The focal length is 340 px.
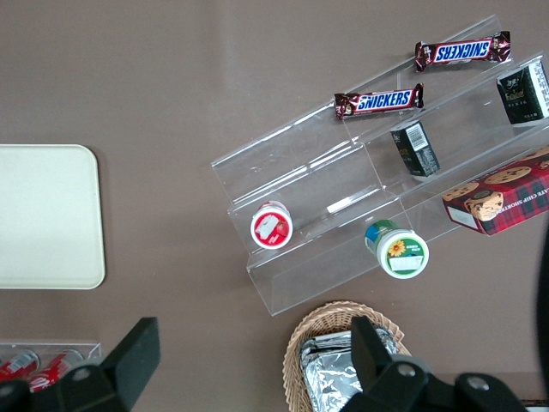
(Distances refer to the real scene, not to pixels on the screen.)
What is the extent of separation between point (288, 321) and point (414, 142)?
0.377 metres

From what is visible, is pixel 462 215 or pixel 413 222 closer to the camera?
pixel 462 215

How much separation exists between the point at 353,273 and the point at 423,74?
1.093ft

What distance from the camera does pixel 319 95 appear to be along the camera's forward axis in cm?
54.9

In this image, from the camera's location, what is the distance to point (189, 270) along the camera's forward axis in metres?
0.604

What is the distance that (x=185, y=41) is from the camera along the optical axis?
0.542 meters

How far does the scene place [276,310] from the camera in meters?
0.489

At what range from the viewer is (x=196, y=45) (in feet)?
1.781

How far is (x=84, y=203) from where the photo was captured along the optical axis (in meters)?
0.588

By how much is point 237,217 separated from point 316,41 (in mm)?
310

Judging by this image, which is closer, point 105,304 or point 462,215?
point 462,215

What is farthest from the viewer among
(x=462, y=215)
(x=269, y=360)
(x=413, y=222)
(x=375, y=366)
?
(x=269, y=360)

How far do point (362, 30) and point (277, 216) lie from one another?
1.111ft

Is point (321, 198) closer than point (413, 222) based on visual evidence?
No

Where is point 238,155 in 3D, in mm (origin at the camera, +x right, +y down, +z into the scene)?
(-68, -79, 563)

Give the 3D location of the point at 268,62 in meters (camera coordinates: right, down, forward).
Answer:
(-0.017, -0.225, 0.544)

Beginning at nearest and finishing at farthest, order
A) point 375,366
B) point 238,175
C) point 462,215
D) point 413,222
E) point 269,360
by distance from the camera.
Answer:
1. point 375,366
2. point 462,215
3. point 413,222
4. point 238,175
5. point 269,360

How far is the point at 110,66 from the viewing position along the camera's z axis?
55.2cm

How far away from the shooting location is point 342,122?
55.2cm

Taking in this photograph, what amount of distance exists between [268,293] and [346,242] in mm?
159

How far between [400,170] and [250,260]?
0.290m

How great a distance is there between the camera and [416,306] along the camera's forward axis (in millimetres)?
608

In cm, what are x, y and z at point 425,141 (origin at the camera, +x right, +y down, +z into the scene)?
(18.4, -7.9, 43.2)
